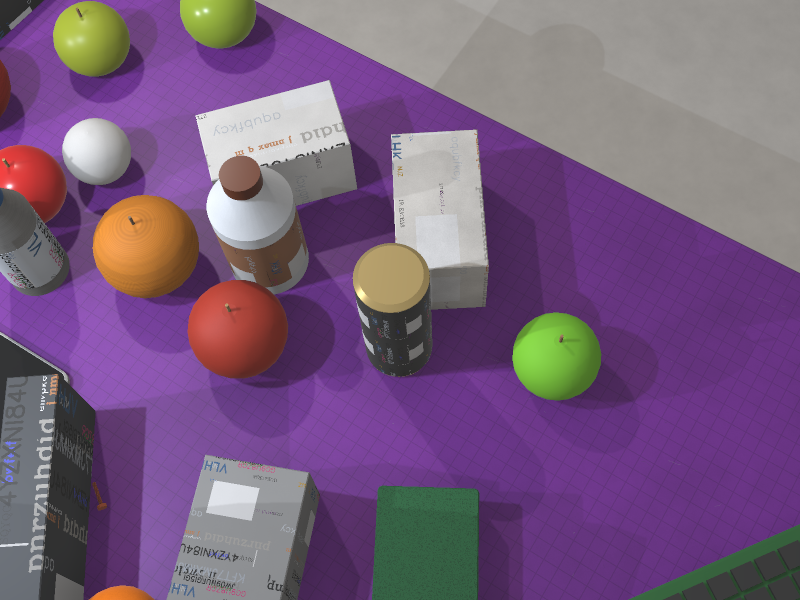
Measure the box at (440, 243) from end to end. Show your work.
Actual size ≈ 14.0 cm
Opposite edges: (434, 132), (445, 308)
Size in the image = √((445 - 434)² + (308 - 132)²) = 176 px
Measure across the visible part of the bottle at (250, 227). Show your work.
Actual size ≈ 6.2 cm
Opposite edges: (219, 241), (295, 208)
Size in the image = √((295 - 219)² + (241 - 208)²) = 83 px
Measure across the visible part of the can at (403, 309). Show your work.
Actual size ≈ 5.1 cm
Opposite edges: (358, 311), (430, 308)
Size in the image = √((430 - 358)² + (311 - 308)²) = 72 px
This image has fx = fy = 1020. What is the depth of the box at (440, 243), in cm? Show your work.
Depth = focal length · actual size / size in the image = 1020 · 14.0 / 176 = 81.1 cm
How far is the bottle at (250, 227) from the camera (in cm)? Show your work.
Depth = focal length · actual size / size in the image = 1020 · 6.2 / 83 = 76.2 cm
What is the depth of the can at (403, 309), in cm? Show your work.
Depth = focal length · actual size / size in the image = 1020 · 5.1 / 72 = 72.2 cm
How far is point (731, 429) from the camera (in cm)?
78.1
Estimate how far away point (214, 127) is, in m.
0.830
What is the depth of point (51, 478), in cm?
70.3
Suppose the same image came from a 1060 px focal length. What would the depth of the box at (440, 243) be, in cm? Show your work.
Depth = focal length · actual size / size in the image = 1060 · 14.0 / 176 = 84.3 cm
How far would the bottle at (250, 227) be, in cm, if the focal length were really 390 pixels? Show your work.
Depth = focal length · actual size / size in the image = 390 · 6.2 / 83 = 29.1 cm
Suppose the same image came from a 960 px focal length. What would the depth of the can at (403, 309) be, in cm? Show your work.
Depth = focal length · actual size / size in the image = 960 · 5.1 / 72 = 68.0 cm
